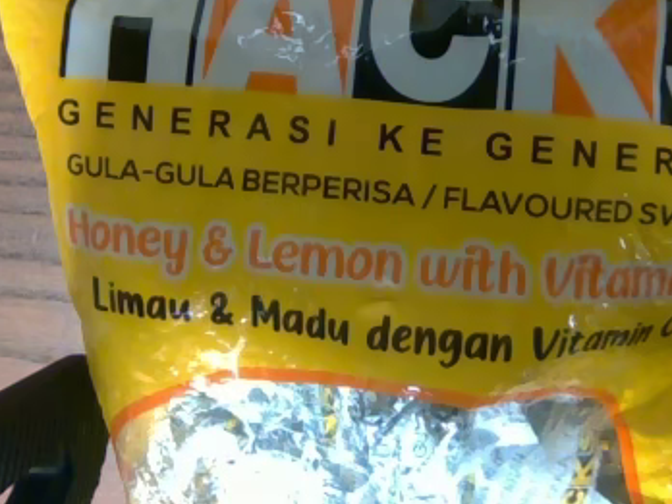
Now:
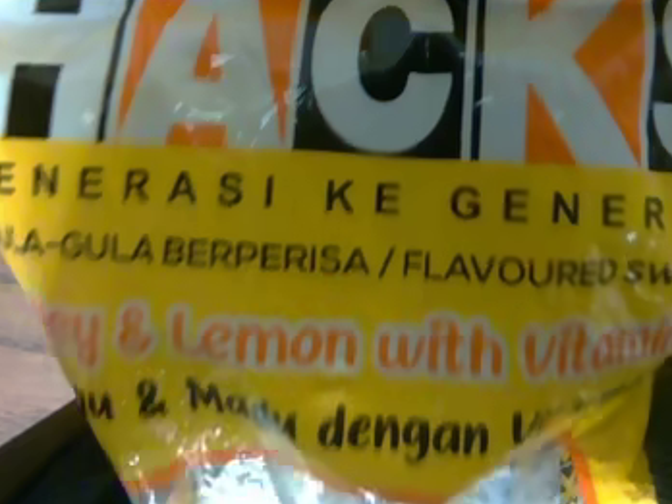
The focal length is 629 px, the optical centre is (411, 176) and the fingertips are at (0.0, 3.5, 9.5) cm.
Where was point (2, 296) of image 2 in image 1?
[11, 310]
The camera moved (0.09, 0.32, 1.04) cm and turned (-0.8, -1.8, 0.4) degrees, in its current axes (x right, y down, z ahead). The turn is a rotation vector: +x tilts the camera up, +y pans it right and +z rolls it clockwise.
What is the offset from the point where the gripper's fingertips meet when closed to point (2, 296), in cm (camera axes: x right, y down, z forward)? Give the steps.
Match in image 1: (11, 310)
Lens distortion: small
Without the rotation = (11, 310) rotated by (0.8, 1.8, -0.4) degrees = (40, 301)
Disparity in x = 40 - 2 = 38 px
Pixels from centre = 40 - 411 = -371 px
Depth = (focal length * move right - pixels from centre * move ahead) / disparity = (629 * 0.09 - (-371) * 1.04) / 38 = (56.61 - (-385.84)) / 38 = 442.45 / 38 = 11.6 cm
Right of the camera = (x - centre x) * depth / focal length = (2 - 411) * 11.6 / 629 = -7.5 cm
Down from the camera = (y - centre y) * depth / focal length = (296 - 176) * 11.6 / 629 = 2.2 cm
Offset = (right, down, depth) - fingertips = (-7.5, 2.2, 11.6) - (0.0, 3.5, 9.5) = (-7.5, -1.3, 2.1) cm
Is that point where the fingertips would close? no
